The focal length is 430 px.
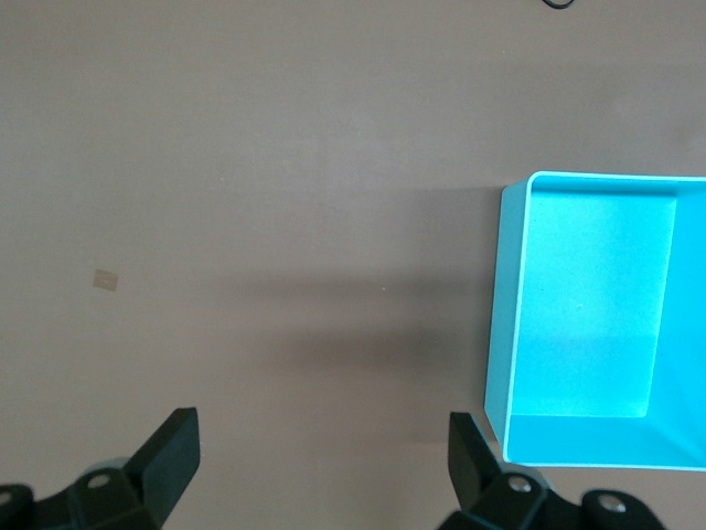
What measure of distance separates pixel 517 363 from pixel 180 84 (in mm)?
545

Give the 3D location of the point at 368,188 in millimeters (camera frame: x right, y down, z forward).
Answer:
(16, -96, 522)

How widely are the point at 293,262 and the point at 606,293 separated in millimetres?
400

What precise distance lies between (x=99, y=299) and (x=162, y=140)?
0.217 m

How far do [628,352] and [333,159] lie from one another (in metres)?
0.455

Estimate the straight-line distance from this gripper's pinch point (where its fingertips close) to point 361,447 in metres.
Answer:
0.448

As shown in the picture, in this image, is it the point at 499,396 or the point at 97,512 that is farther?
the point at 499,396

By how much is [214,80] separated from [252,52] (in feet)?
0.180

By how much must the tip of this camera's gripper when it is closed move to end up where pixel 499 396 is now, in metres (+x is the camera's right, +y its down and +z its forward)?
(0.177, 0.091, 0.329)

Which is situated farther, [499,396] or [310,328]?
[310,328]

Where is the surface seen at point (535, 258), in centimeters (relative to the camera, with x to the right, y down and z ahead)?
(22.6, -1.0, 53.6)

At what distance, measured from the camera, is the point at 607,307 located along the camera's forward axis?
0.546 m

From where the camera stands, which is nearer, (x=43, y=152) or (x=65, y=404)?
(x=43, y=152)

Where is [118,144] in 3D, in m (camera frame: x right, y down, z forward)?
(-0.287, -0.148, 0.512)

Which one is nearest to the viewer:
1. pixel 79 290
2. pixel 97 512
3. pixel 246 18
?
pixel 97 512

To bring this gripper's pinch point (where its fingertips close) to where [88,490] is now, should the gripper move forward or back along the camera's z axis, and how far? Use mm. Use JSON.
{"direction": "back", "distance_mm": 63}

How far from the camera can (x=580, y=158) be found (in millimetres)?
518

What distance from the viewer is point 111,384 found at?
21.91 inches

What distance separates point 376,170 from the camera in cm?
51.9

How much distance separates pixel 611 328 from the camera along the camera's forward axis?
550mm

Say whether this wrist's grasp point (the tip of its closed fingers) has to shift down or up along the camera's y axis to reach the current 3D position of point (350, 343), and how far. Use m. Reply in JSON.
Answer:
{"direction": "down", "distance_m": 0.040}

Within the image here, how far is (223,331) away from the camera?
1.794 ft

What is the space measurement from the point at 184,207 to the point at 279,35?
0.763 feet

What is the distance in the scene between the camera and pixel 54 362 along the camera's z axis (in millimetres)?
552

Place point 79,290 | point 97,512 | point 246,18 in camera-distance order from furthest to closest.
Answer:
point 79,290 > point 246,18 > point 97,512

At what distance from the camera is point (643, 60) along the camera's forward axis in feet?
1.646

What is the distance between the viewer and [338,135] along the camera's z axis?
51.2cm
